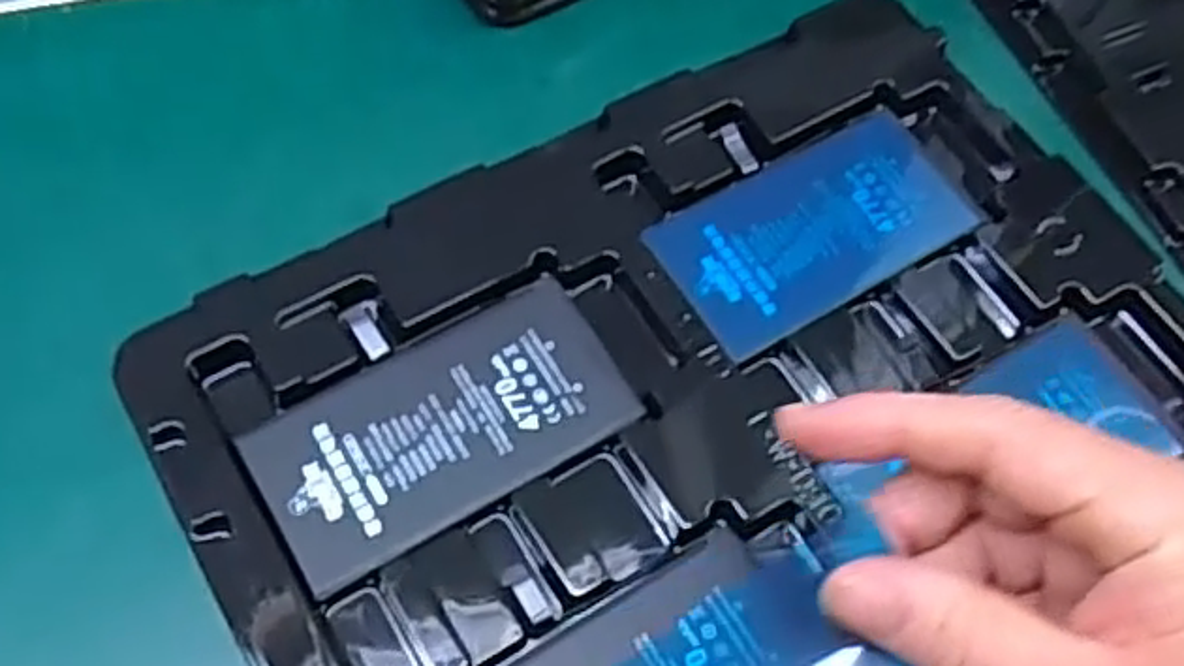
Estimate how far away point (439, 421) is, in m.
0.295
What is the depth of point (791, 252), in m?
0.334
